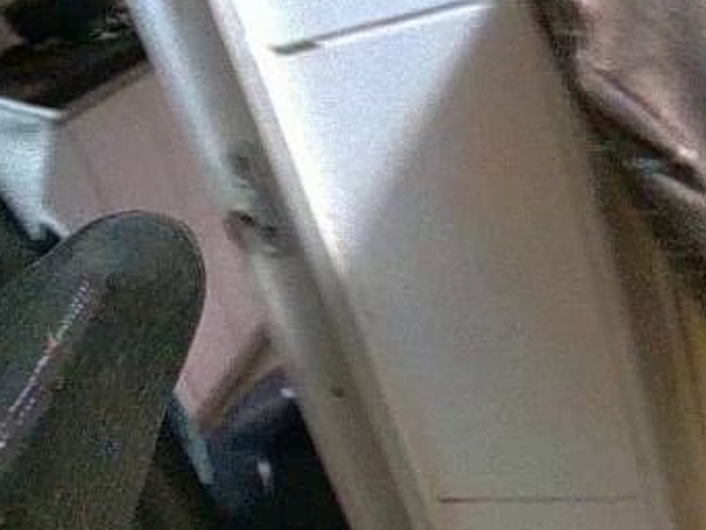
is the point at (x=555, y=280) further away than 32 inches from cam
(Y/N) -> N
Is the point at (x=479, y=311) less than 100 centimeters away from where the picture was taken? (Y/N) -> Y
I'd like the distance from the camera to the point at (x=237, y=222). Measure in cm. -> 43.4 centimeters
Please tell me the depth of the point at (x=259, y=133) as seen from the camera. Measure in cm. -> 39.7 centimeters
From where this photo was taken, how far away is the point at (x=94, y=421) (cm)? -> 7.5 centimeters
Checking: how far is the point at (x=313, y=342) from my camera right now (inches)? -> 18.0 inches
